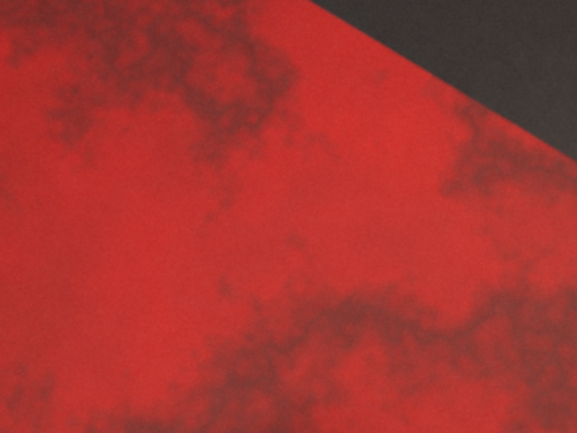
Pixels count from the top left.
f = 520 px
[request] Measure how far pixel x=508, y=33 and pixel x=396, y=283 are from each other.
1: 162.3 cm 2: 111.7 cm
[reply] 2
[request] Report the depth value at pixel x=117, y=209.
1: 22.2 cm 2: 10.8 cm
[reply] 1
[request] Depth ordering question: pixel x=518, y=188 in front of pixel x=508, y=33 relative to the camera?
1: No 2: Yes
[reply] 2
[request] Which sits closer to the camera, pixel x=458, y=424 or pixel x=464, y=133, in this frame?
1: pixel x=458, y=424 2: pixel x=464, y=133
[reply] 1
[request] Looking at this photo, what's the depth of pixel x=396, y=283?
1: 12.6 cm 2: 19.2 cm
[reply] 2
